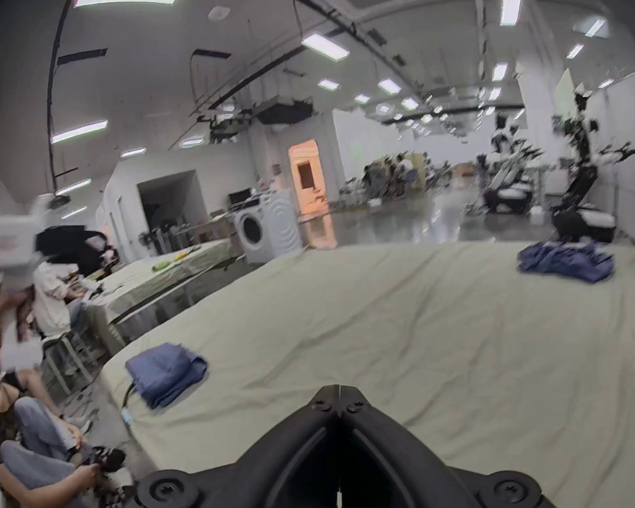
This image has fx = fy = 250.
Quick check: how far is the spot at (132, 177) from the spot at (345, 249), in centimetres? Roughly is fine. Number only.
680

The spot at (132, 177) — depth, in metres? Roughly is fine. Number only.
5.31

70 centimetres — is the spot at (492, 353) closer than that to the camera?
yep

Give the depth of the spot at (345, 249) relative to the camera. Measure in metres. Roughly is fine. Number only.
1.22

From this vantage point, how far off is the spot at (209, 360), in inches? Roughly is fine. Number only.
21

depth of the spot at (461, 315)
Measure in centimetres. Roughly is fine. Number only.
48

